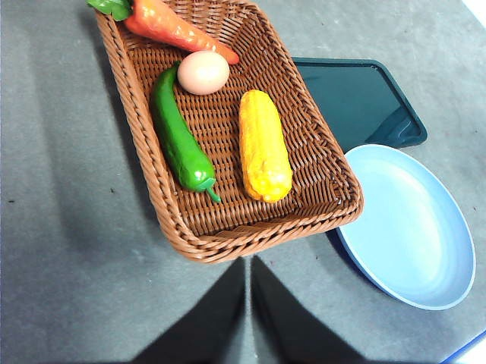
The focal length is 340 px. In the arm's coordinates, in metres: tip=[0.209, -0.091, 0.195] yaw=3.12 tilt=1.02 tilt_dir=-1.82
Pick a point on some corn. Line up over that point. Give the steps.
Corn: pixel (267, 172)
Spot straight below the gripper: (167, 354)
Gap right in the image ≈ 0.057 m
Gap up in the image ≈ 0.139 m
Image right, in the arm's axes = (cos(yaw), sin(yaw)) = (cos(3.12), sin(3.12)) = (-1.000, 0.022)
Image up, in the arm's axes = (-sin(yaw), cos(yaw)) = (-0.022, -1.000)
Move = gap right · image right + gap up · image up = 0.057 · (-1.000, 0.022) + 0.139 · (-0.022, -1.000) = (-0.060, -0.138) m
New position = tip + move = (0.209, -0.091) + (-0.060, -0.138) = (0.149, -0.229) m
Distance to move = √((-0.060)² + (-0.138)²) = 0.150 m
Lined up before the move (within 0.02 m)? 0.150 ≥ 0.02, so no
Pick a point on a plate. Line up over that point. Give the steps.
Plate: pixel (408, 240)
Spot straight below the gripper: (167, 354)
Gap right in the image ≈ 0.271 m
Gap up in the image ≈ 0.140 m
Image right, in the arm's axes = (cos(yaw), sin(yaw)) = (cos(3.12), sin(3.12)) = (-1.000, 0.022)
Image up, in the arm's axes = (-sin(yaw), cos(yaw)) = (-0.022, -1.000)
Move = gap right · image right + gap up · image up = 0.271 · (-1.000, 0.022) + 0.140 · (-0.022, -1.000) = (-0.274, -0.134) m
New position = tip + move = (0.209, -0.091) + (-0.274, -0.134) = (-0.065, -0.225) m
Distance to move = √((-0.274)² + (-0.134)²) = 0.305 m
Lined up before the move (within 0.02 m)? 0.305 ≥ 0.02, so no
